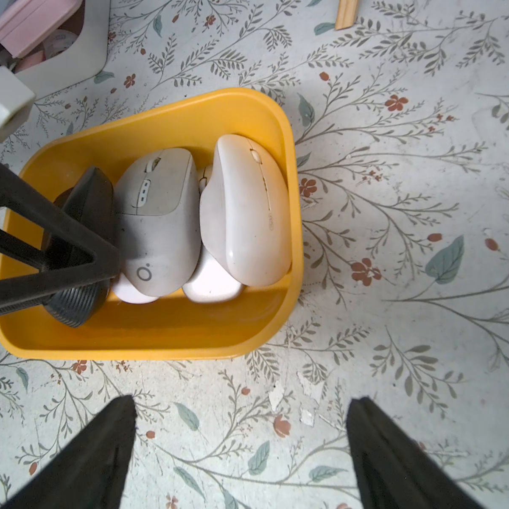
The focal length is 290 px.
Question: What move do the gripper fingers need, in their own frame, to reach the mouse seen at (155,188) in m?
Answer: Left 0.064 m, up 0.033 m, forward 0.137 m.

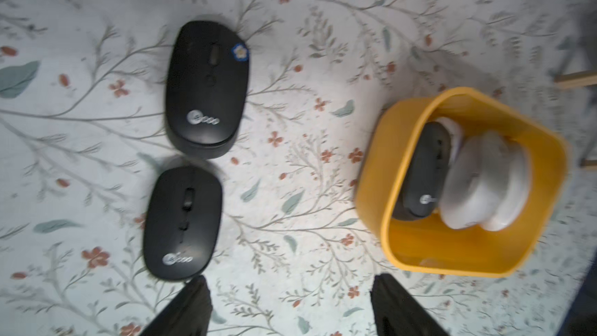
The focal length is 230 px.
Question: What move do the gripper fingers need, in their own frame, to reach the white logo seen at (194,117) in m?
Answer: Left 0.067 m, up 0.036 m, forward 0.096 m.

